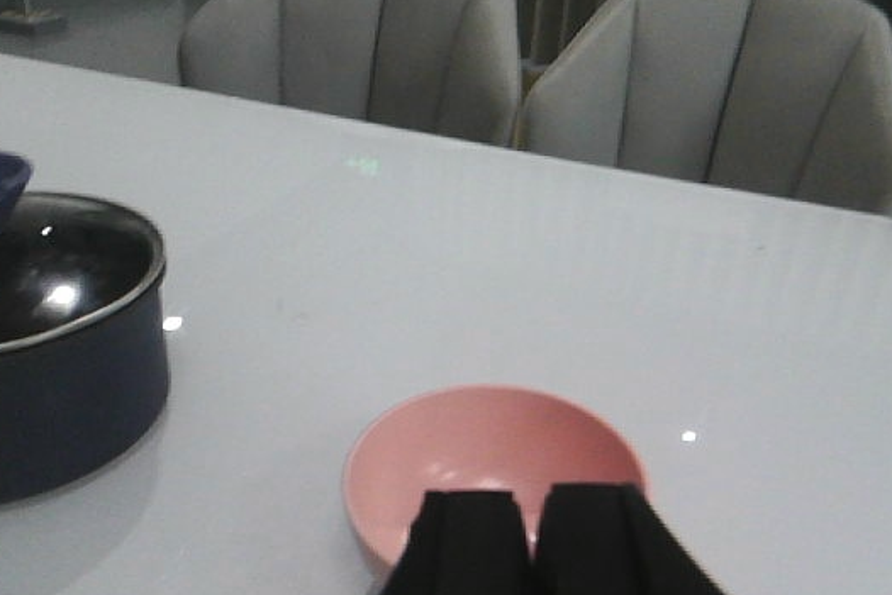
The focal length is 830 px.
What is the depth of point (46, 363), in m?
0.376
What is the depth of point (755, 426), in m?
0.516
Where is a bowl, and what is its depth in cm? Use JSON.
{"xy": [470, 436], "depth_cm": 42.6}
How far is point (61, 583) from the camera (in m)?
0.373
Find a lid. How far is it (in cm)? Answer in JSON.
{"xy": [70, 258], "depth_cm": 42.9}
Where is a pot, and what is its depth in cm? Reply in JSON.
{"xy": [70, 350], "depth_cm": 38.1}
